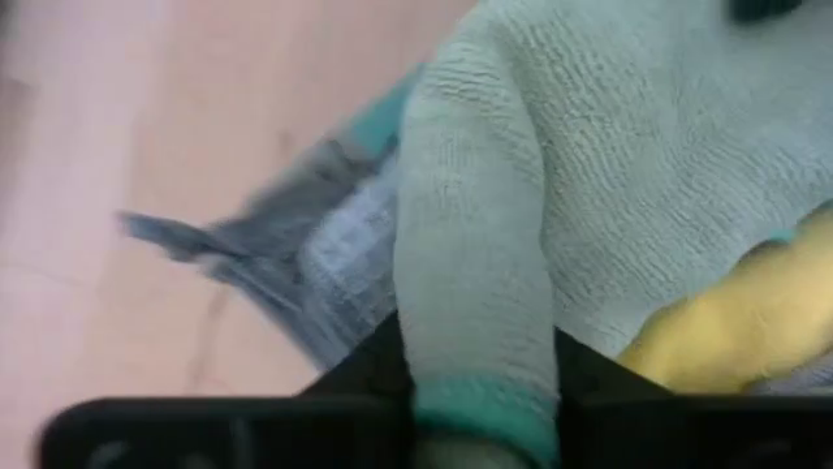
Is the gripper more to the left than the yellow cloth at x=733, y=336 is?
Yep.
